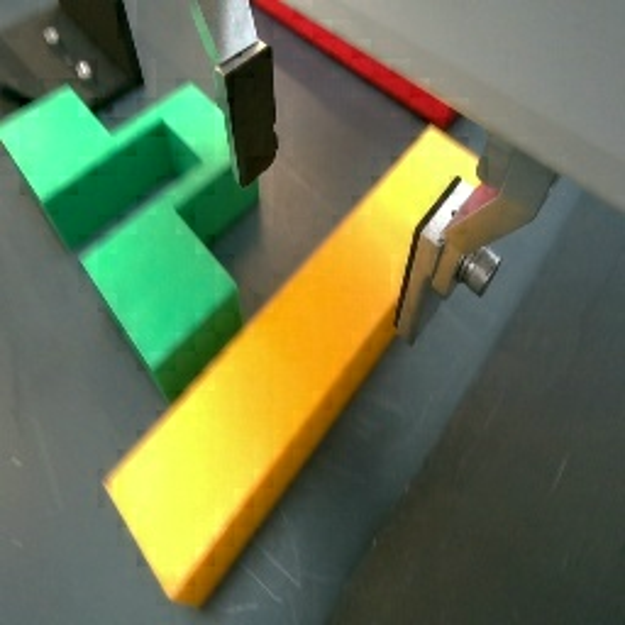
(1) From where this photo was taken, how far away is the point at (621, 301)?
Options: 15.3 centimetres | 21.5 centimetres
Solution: 15.3 centimetres
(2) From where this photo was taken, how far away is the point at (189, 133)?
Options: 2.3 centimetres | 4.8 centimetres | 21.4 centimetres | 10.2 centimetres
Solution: 21.4 centimetres
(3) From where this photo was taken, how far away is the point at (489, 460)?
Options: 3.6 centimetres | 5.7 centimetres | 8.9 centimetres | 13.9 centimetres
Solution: 13.9 centimetres
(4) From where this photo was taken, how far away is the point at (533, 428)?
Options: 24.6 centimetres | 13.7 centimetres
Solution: 13.7 centimetres
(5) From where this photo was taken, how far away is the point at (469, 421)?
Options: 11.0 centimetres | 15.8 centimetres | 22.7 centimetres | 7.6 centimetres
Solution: 15.8 centimetres
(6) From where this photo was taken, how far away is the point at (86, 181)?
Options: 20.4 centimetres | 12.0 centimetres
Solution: 20.4 centimetres
